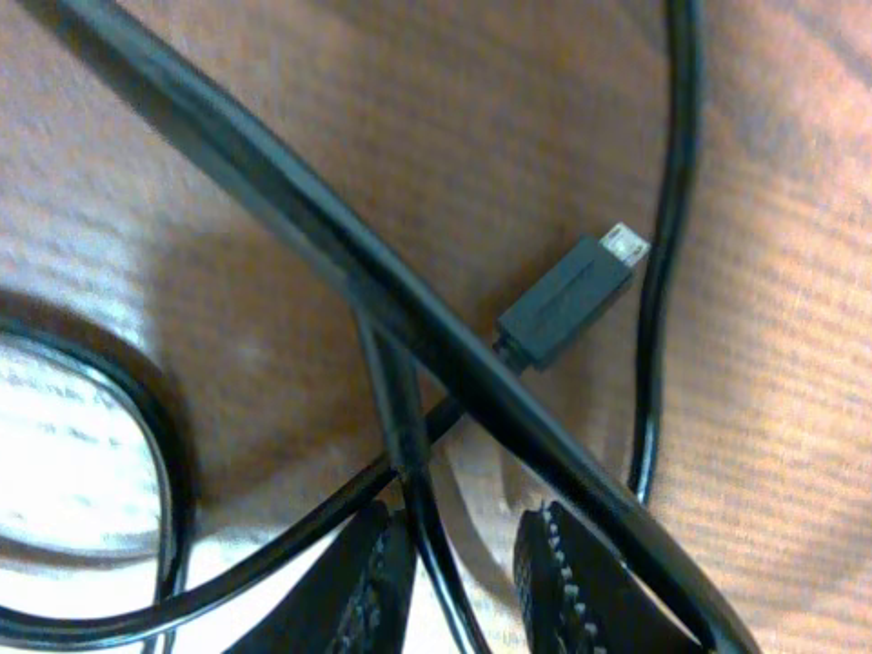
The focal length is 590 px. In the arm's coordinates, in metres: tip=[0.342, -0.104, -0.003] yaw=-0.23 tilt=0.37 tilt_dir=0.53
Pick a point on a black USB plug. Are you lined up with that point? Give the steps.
Black USB plug: at (582, 284)
Where the gripper would land: (448, 512)
Error right in the image: about 0.021 m
Error up in the image: about 0.040 m
Image right, in the arm's axes = (cos(yaw), sin(yaw)) = (cos(-0.23), sin(-0.23)) = (0.974, -0.228)
Image up, in the arm's axes = (-sin(yaw), cos(yaw)) = (0.228, 0.974)
Move = error right * image right + error up * image up = 0.021 * (0.974, -0.228) + 0.040 * (0.228, 0.974) = (0.030, 0.034) m
Goal = tip + move = (0.342, -0.104) + (0.030, 0.034) = (0.372, -0.070) m
Length of the move = sqrt(0.030^2 + 0.034^2) = 0.045 m
Lined up (within 0.02 m)? 0.045 >= 0.02, so no
